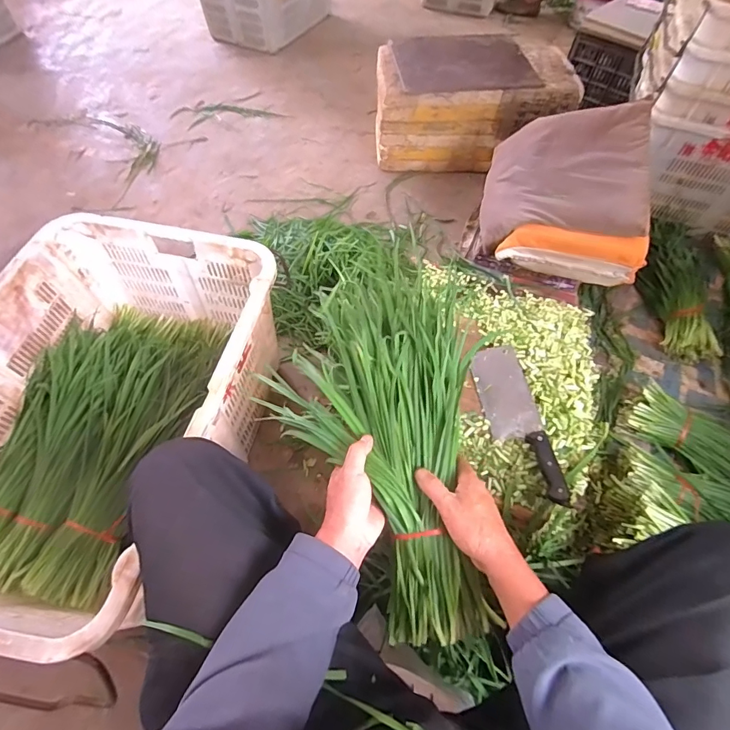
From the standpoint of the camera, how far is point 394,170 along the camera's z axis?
4.931ft

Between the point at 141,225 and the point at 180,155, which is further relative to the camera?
the point at 180,155

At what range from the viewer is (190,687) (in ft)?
1.279

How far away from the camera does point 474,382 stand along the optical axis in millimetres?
745

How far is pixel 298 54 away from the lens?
207.7 cm

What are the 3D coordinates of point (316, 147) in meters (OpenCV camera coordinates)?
(-0.187, -0.836, 1.594)

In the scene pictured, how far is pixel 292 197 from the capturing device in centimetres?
147.2

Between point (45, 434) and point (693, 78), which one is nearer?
point (45, 434)

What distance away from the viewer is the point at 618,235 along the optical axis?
36.39 inches

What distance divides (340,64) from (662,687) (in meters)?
2.443

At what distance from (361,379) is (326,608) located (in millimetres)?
265

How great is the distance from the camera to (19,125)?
170.8 cm

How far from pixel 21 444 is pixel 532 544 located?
979 mm

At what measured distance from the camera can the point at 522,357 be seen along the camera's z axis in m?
0.750

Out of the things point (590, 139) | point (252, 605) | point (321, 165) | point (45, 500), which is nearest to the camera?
point (252, 605)

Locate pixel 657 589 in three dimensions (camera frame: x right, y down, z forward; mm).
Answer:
(305, 234, 433)

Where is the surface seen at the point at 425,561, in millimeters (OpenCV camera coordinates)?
(72, 231, 488)

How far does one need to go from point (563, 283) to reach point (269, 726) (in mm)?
1228

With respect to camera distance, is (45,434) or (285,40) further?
(285,40)

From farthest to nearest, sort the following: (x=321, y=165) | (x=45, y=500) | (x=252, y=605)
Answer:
(x=321, y=165)
(x=45, y=500)
(x=252, y=605)

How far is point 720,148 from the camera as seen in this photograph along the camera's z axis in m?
1.077

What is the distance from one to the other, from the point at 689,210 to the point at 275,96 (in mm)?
1660

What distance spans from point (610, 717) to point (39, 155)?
2.186 meters
